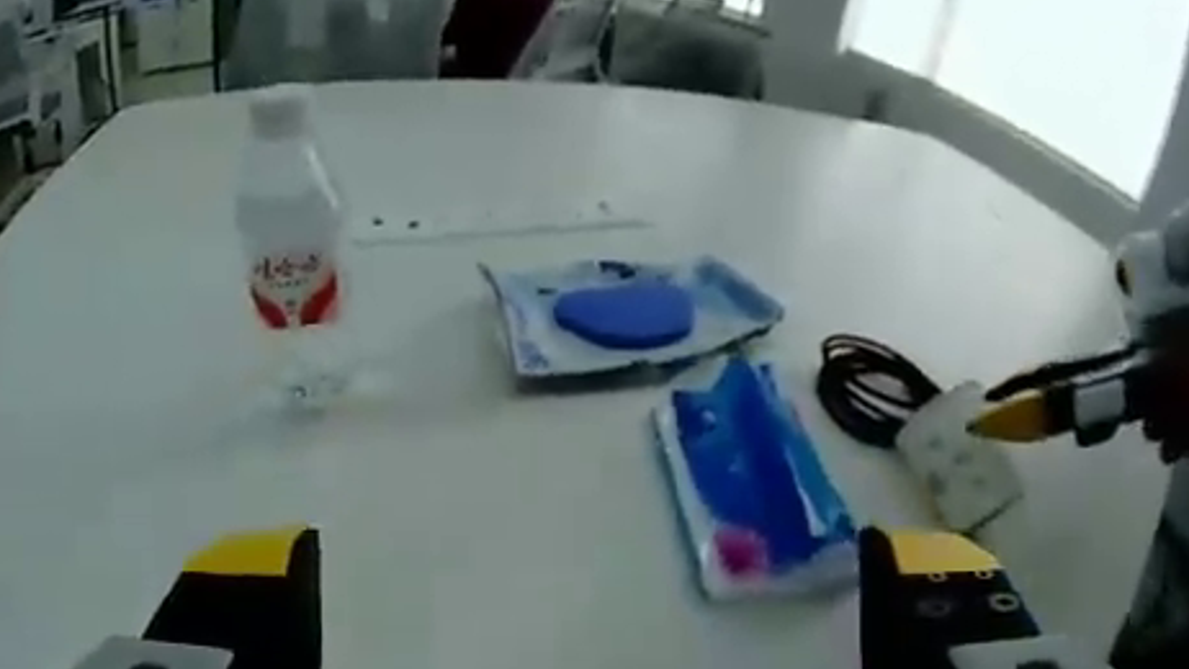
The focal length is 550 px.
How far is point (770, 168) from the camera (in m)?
0.768
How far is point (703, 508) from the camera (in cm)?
25.7
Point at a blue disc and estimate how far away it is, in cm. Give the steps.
Location: (639, 312)
Edges: (554, 313), (693, 313)
Apparent size = 693 - 554 = 139 px
True size ≈ 10.2 cm
Distance from the camera = focal length × true size / apparent size = 550 × 10.2 / 139 = 40.4 cm
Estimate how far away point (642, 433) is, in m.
0.310
